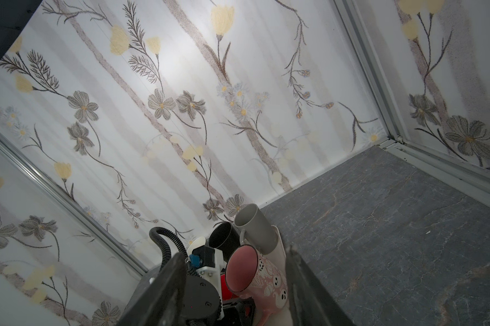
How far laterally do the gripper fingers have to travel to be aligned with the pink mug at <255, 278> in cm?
4.4 centimetres to the right
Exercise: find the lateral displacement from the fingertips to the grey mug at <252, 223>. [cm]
5.1 centimetres to the right
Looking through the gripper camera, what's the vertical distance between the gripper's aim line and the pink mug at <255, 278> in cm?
26.2 centimetres down
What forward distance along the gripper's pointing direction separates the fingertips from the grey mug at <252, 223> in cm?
30.5 centimetres
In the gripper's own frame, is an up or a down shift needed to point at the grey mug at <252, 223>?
down
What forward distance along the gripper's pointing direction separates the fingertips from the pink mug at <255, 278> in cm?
15.9 centimetres
